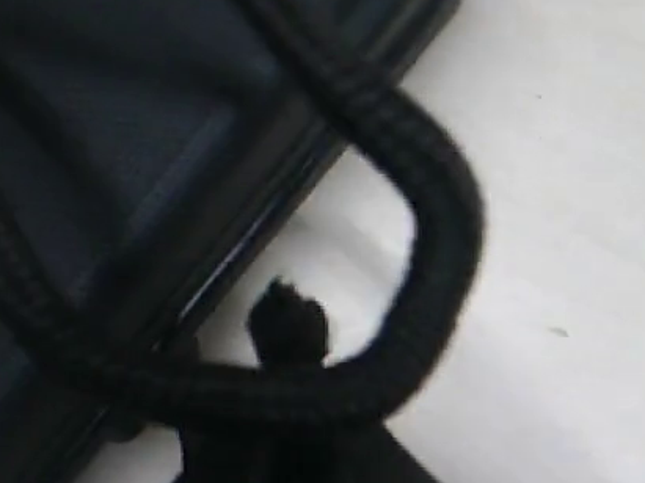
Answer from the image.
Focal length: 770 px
If you stretched a string from the surface at x=135, y=195 straight to the surface at x=185, y=159, how long would it be? Reply in plain English. -> 1.2 centimeters or so.
depth from camera for the surface at x=153, y=190
Reply in plain English. -> Depth: 14.4 centimeters.
What's the camera's distance to the surface at x=639, y=66? Reply in plain English. -> It's 19.8 centimeters away.
What is the distance between the camera and the surface at x=90, y=245? Reply in plain English. -> 14.2 centimeters or so.
